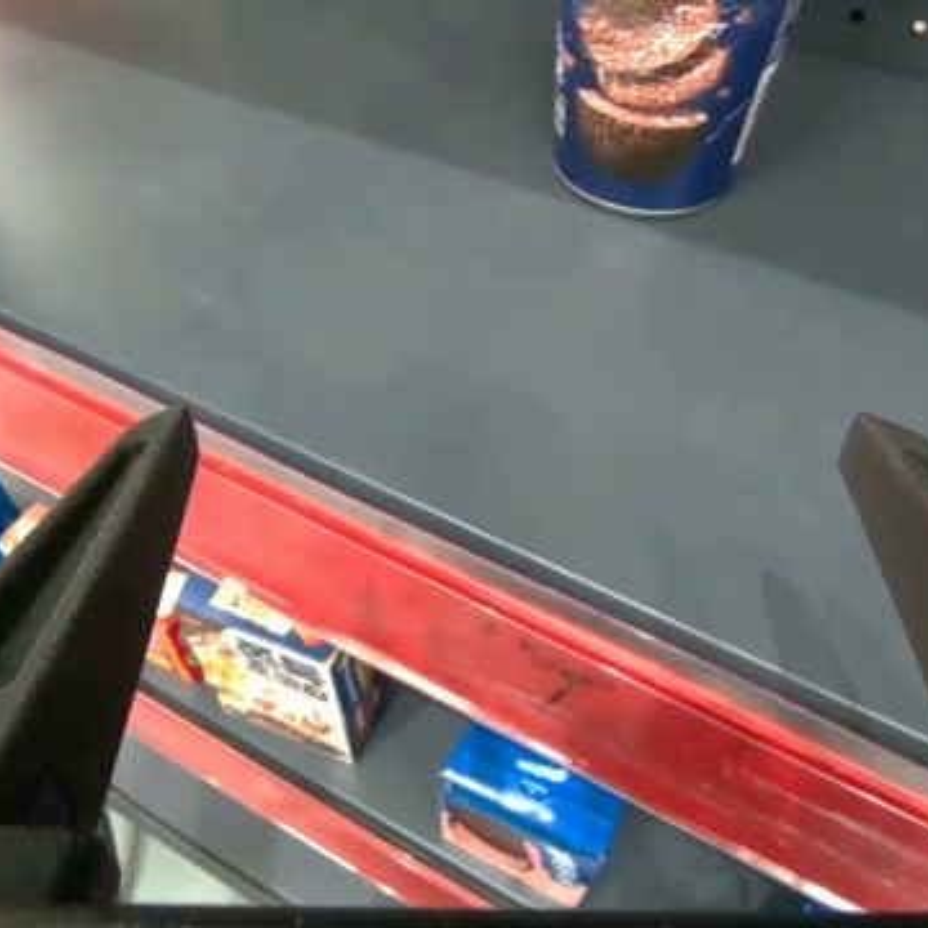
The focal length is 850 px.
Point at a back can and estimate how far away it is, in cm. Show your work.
Pixel: (666, 63)
Endpoints: (555, 108), (756, 108)
Apparent size = 756 - 555 = 201 px
Physical size ≈ 6.1 cm
Distance = focal length · physical size / apparent size = 850 · 6.1 / 201 = 25.8 cm
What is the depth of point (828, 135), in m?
0.300
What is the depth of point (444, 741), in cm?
52.6
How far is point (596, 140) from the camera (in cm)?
26.3
